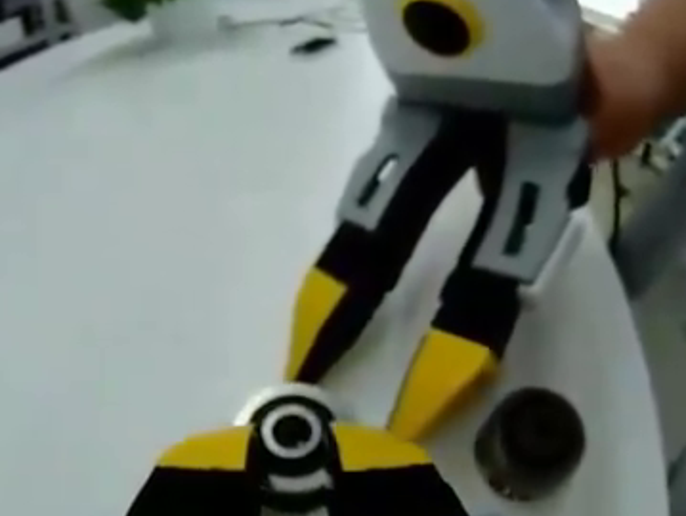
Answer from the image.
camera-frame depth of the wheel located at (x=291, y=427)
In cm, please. about 12.5 cm
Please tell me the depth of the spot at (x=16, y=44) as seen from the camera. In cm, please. about 146.8 cm
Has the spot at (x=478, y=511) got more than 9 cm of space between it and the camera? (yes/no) yes
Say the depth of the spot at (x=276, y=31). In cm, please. about 73.2 cm
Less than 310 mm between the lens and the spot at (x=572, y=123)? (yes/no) yes
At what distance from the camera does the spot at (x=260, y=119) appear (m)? about 0.358 m
